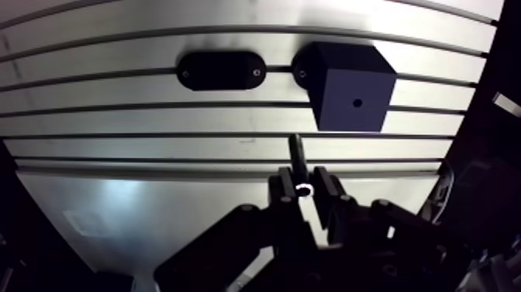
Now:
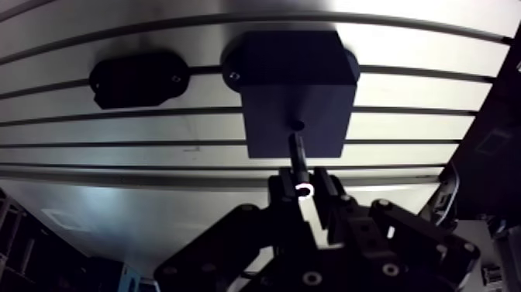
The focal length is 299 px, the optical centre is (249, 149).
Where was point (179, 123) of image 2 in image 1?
[243, 115]
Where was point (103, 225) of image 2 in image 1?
[129, 229]
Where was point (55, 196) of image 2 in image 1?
[84, 193]
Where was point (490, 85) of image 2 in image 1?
[473, 89]
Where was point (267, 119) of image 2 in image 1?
[338, 96]
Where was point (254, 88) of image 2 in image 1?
[335, 72]
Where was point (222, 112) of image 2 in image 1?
[281, 107]
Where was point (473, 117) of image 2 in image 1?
[462, 116]
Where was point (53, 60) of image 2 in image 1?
[142, 47]
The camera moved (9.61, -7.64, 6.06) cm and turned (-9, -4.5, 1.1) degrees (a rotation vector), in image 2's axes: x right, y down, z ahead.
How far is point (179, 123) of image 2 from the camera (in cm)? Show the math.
In image 1: (243, 115)
Lens distortion: small
Without the rotation = (243, 115) rotated by (9, 4.5, -1.1) degrees = (266, 66)
Disparity in x = 266 − 179 = 87 px
Pixels from centre = 266 − 249 = 17 px
Depth = (focal length × move right − pixels from centre × move ahead) / disparity = (299 × 9.61 − 17 × 6.06) / 87 = (2873.39 − 103.02) / 87 = 2770.37 / 87 = 31.8 cm
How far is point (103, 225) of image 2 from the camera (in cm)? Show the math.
In image 1: (129, 229)
Lens distortion: too large to triangulate
Depth by eye ≈ 53.3 cm
